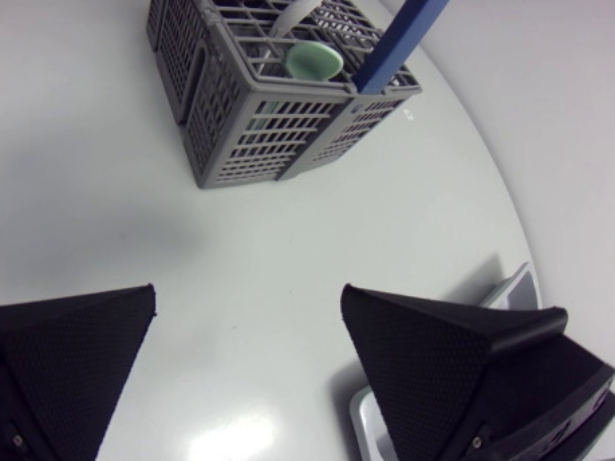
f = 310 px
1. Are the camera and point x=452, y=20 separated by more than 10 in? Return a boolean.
true
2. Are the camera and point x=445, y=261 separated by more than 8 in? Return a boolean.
true
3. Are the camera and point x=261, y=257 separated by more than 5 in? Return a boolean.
true
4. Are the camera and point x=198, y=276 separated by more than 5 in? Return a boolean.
true
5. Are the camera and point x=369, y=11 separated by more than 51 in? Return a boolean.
false
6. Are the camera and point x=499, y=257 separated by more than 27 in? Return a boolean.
false
